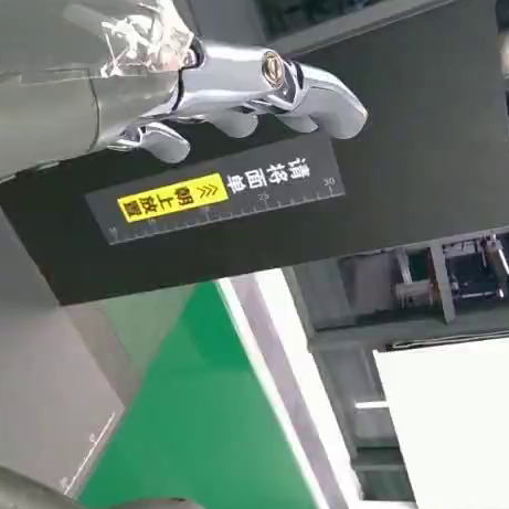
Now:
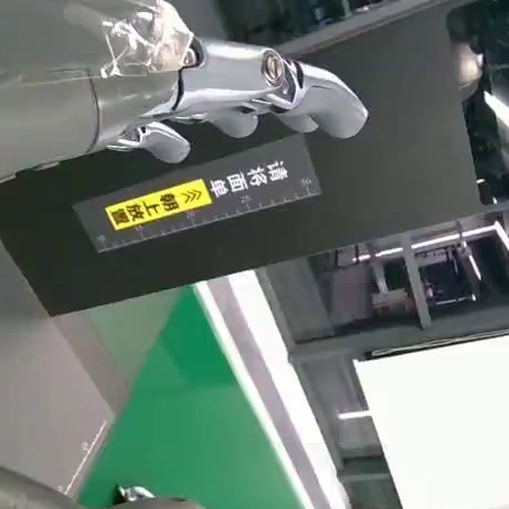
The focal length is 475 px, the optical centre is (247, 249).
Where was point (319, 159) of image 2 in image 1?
[344, 157]
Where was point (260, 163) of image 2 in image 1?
[280, 160]
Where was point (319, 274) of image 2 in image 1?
[342, 261]
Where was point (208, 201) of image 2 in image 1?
[224, 197]
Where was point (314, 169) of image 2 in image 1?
[338, 168]
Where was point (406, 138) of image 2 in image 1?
[441, 138]
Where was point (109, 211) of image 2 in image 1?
[122, 203]
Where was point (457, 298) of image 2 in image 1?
[484, 292]
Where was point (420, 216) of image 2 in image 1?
[451, 223]
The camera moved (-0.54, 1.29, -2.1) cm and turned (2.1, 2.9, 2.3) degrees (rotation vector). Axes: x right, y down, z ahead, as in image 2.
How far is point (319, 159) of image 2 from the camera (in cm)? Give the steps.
Match in image 1: (344, 157)
Lens distortion: small
Without the rotation = (344, 157) rotated by (-2.1, -2.9, -2.3) degrees = (315, 172)
Disparity in y = 172 - 159 = 13 px
Pixels from centre = 172 - 249 = -77 px
Depth = (focal length * move down - pixels from centre * move ahead) / disparity = (475 * 1.29 - (-77) * (-2.1)) / 13 = (612.75 - 161.7) / 13 = 451.05 / 13 = 34.7 cm
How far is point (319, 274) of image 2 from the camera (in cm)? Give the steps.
Match in image 1: (342, 261)
Lens distortion: small
Without the rotation = (342, 261) rotated by (-2.1, -2.9, -2.3) degrees = (318, 275)
Disparity in x = 318 - 319 = -1 px, too small to triangulate
Depth by eye ≈ 316.8 cm
